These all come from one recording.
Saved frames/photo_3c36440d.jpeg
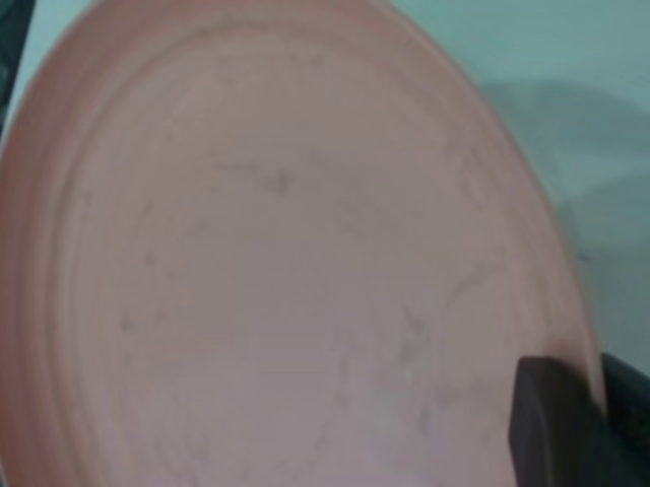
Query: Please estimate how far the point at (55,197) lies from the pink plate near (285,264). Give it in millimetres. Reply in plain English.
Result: The point at (55,197) and the pink plate near (285,264) are 96 mm apart.
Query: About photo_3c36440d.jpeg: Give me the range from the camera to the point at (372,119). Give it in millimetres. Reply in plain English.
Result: The camera is separated from the point at (372,119) by 159 mm.
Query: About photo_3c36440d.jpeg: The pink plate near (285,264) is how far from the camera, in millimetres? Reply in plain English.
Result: The pink plate near (285,264) appears at a camera distance of 175 mm.
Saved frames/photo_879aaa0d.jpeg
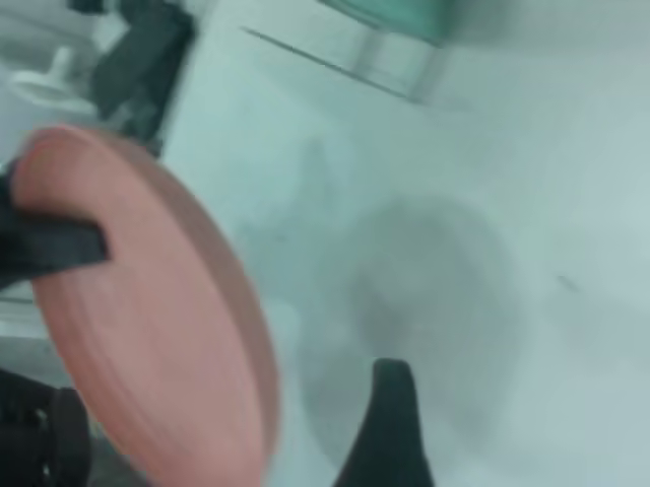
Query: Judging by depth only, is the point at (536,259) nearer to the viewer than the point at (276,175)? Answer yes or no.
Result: Yes
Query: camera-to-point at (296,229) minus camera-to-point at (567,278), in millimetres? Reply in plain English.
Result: Taking the point at (567,278) as the reference, the point at (296,229) is farther away by 216 mm.
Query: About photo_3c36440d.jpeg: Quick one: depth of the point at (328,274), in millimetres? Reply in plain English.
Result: From where the picture was taken, the point at (328,274) is about 168 mm away.
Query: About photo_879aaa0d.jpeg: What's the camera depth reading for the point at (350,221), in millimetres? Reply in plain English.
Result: The camera's distance to the point at (350,221) comes out to 429 mm.
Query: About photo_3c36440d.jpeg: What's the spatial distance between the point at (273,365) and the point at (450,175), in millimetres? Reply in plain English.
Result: The direct distance between the point at (273,365) and the point at (450,175) works out to 74 mm.
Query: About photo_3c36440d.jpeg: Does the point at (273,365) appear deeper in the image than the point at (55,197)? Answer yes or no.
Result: No
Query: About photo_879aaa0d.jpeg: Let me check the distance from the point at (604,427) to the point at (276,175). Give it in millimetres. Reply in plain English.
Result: The distance from the point at (604,427) to the point at (276,175) is 349 mm.
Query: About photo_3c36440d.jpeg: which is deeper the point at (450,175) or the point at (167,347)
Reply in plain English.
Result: Of the point at (450,175) and the point at (167,347), the one with the larger depth is the point at (167,347).
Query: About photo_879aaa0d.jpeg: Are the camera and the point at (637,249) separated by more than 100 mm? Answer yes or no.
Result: Yes
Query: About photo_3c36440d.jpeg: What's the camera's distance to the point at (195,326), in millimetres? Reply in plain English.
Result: The z-distance from the camera to the point at (195,326) is 191 mm.
